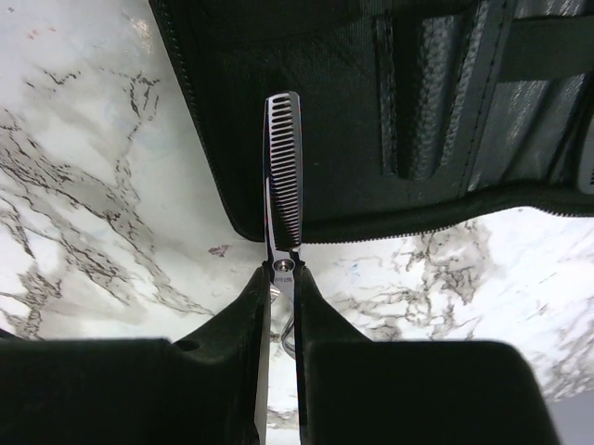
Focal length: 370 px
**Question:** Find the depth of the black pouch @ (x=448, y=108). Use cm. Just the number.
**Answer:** 11.4

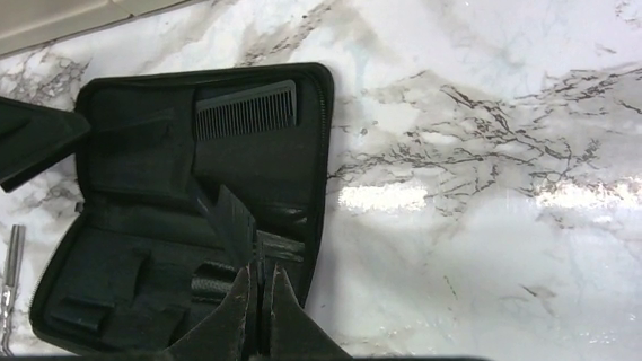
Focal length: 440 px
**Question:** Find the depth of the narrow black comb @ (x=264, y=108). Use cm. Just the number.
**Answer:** 28.0

